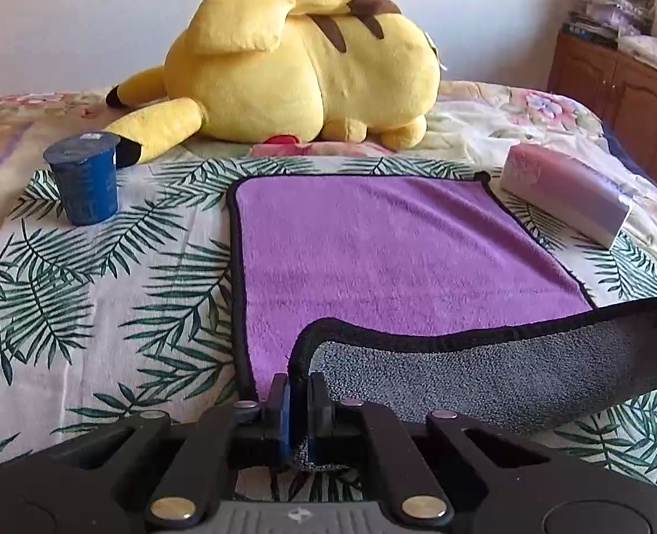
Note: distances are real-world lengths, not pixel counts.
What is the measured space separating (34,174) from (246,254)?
0.907ft

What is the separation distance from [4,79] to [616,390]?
6.184 feet

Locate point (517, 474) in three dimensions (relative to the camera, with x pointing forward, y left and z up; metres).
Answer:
(0.065, -0.035, -0.037)

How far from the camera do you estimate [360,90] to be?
529 mm

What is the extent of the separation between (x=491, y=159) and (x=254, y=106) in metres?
0.349

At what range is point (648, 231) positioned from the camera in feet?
1.625

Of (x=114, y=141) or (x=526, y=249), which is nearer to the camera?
(x=114, y=141)

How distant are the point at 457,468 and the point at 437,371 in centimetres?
11.0

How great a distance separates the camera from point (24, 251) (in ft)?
0.910

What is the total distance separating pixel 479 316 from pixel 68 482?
0.266 meters

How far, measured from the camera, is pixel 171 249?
304 millimetres

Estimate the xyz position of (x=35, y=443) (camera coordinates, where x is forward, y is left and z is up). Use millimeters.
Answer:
(163, 148, -88)

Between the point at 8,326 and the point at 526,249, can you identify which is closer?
the point at 8,326

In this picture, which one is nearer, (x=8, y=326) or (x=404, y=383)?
(x=404, y=383)

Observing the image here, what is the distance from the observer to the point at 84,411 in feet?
0.609

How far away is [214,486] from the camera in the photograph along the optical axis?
0.063m

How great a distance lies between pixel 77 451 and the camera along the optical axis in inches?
2.71

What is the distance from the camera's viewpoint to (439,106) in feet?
2.527

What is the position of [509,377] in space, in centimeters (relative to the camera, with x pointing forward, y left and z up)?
(18.6, -8.7, -5.2)

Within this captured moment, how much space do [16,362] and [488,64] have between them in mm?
1833

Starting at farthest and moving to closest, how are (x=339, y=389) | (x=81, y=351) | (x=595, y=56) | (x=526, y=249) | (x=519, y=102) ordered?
1. (x=595, y=56)
2. (x=519, y=102)
3. (x=526, y=249)
4. (x=81, y=351)
5. (x=339, y=389)

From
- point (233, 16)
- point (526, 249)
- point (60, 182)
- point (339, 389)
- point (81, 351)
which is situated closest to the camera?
point (339, 389)

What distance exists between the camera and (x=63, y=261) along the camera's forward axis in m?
0.278
